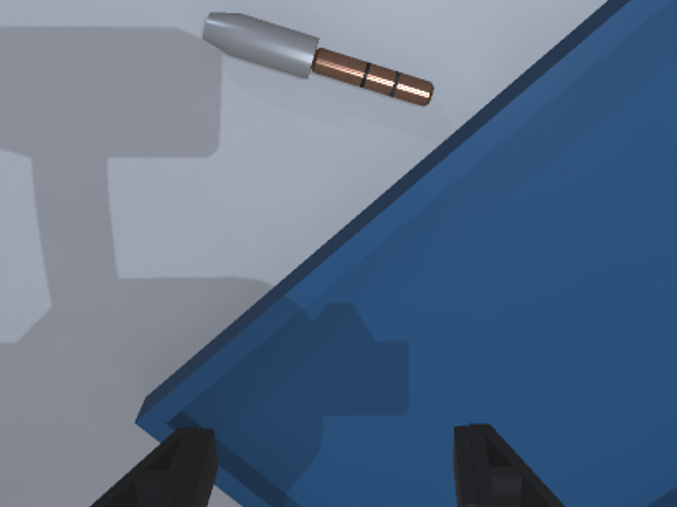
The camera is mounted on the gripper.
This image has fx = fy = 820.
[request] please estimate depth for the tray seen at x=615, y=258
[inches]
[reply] 8.5in
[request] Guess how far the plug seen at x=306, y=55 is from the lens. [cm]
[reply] 19.0cm
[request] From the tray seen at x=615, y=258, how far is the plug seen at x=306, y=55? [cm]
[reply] 9.9cm
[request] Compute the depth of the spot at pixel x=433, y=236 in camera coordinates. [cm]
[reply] 21.7cm
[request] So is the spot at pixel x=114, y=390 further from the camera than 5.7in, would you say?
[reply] yes
